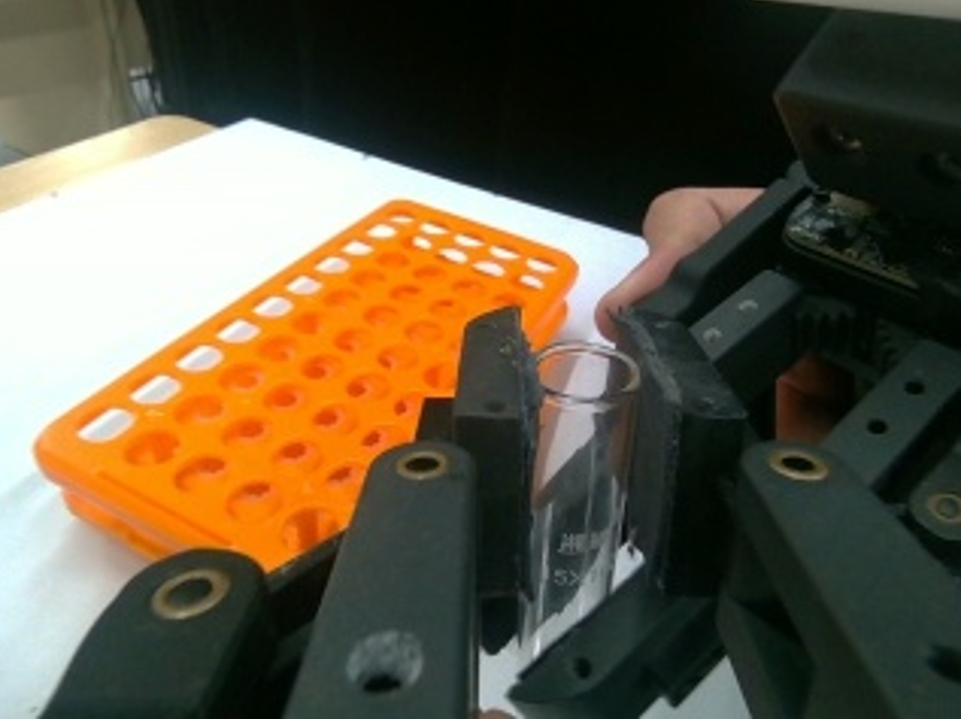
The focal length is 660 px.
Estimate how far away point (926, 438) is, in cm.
10.2
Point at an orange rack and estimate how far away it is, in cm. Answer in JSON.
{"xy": [210, 453], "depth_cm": 23.0}
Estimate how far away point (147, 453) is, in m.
0.232
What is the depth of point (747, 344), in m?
0.125
